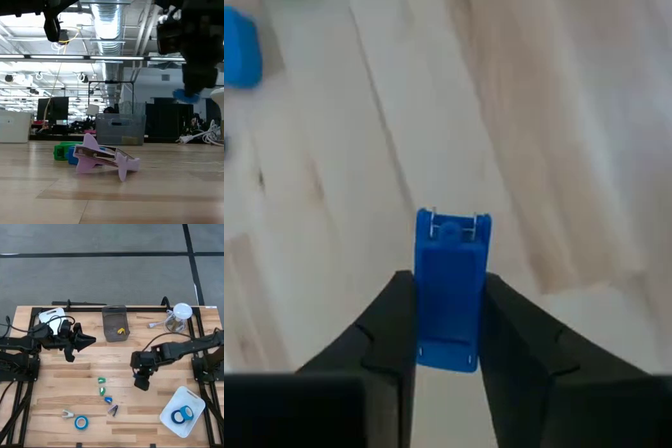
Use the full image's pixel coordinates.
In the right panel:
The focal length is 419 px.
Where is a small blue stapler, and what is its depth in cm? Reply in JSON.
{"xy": [453, 264], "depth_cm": 9.7}
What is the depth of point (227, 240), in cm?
23.5
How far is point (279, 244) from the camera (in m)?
0.225
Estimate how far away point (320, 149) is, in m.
0.215
